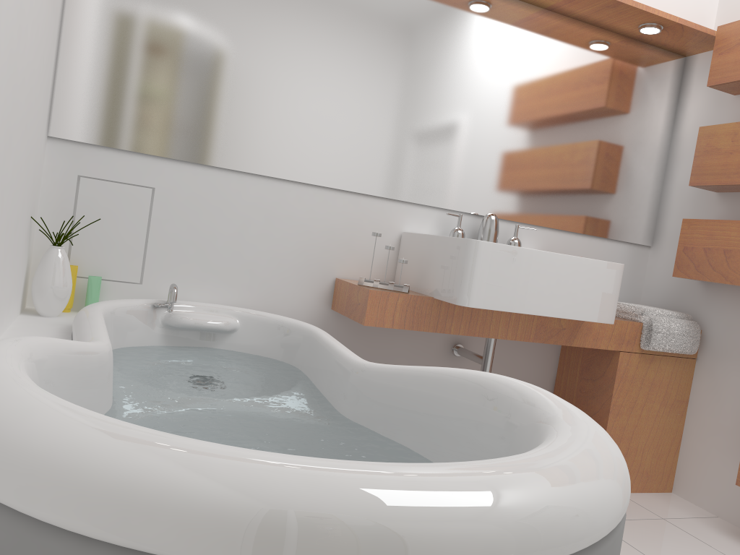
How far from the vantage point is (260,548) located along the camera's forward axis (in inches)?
21.0

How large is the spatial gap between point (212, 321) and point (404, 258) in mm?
784

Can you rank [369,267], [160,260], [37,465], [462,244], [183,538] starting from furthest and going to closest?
[369,267] > [160,260] > [462,244] > [37,465] > [183,538]

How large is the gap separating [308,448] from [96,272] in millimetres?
1224

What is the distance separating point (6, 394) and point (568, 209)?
98.8 inches

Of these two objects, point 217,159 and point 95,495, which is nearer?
point 95,495

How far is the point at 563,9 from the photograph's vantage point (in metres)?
2.63

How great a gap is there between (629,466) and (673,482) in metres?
0.27

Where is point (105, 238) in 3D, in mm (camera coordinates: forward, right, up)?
(2147, -885, 130)

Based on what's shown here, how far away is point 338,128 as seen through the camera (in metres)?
2.39

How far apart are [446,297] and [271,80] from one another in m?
0.99

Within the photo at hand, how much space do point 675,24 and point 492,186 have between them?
98 cm

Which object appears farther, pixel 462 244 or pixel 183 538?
pixel 462 244

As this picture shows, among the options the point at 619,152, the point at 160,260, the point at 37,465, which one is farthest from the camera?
the point at 619,152

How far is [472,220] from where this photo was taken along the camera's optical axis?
8.70ft

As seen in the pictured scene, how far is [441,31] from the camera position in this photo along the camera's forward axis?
8.20ft

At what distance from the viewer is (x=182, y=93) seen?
85.8 inches

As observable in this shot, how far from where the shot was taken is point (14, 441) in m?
0.60

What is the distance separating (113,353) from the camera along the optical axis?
1.84 metres

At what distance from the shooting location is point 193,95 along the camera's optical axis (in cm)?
219

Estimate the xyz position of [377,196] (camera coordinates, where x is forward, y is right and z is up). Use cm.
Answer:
(249, 3, 31)

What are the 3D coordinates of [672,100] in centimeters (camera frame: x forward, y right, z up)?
(296, 139, 82)

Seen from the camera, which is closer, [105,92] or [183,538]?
[183,538]
